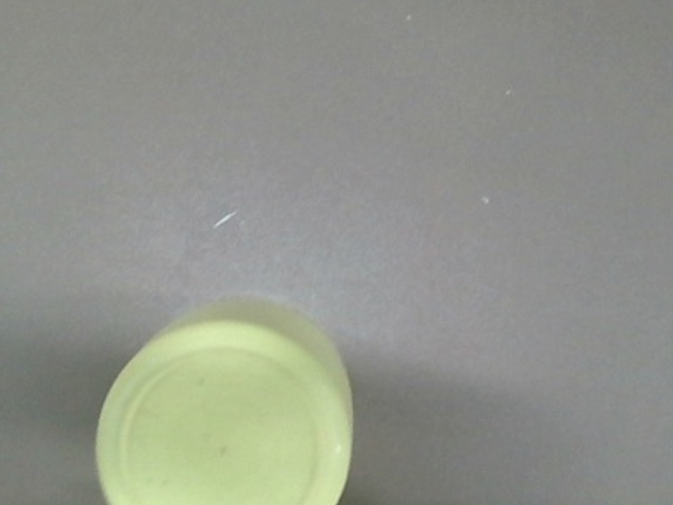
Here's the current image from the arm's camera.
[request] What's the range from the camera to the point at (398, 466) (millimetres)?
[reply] 224 mm
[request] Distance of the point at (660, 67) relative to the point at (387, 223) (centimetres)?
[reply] 11.6 cm
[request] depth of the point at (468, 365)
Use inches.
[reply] 9.1 in
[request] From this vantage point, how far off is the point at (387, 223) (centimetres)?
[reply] 23.5 cm
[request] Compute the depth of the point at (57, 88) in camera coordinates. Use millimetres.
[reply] 230 mm
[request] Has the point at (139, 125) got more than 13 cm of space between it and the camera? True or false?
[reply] True
